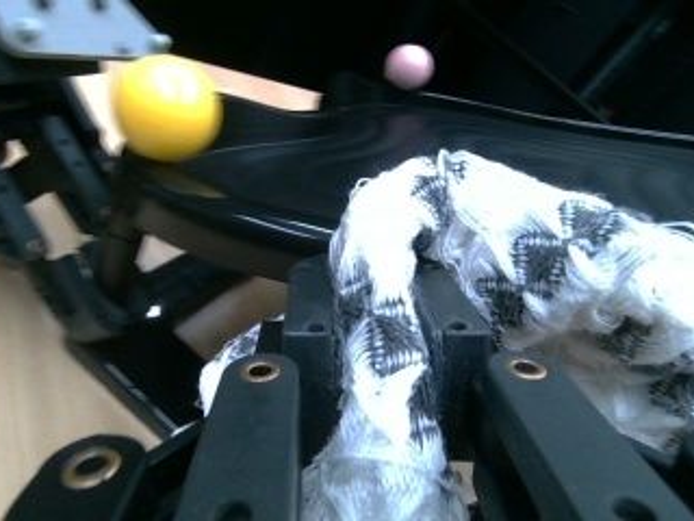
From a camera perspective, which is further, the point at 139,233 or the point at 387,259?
the point at 139,233

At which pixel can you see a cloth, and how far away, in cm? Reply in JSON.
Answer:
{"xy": [519, 261], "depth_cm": 9.5}

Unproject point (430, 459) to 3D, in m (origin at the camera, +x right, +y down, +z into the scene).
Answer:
(0.012, 0.029, 0.068)

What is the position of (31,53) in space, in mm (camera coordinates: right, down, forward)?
(-87, -57, 126)

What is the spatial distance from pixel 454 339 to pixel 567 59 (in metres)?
1.50

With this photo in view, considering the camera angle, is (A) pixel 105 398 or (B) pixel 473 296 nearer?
(B) pixel 473 296

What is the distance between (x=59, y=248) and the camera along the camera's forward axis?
241mm

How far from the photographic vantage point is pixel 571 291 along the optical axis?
0.300 feet

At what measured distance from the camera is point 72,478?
2.09 inches

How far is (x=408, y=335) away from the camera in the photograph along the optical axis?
78mm

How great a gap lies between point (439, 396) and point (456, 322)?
12 mm

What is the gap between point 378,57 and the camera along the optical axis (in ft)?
4.69

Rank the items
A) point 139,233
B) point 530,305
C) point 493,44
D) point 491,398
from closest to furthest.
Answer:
1. point 491,398
2. point 530,305
3. point 139,233
4. point 493,44

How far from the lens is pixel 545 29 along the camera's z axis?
1317 mm

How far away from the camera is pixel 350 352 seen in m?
0.08

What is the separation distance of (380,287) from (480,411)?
0.084ft

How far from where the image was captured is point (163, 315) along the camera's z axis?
0.23 metres
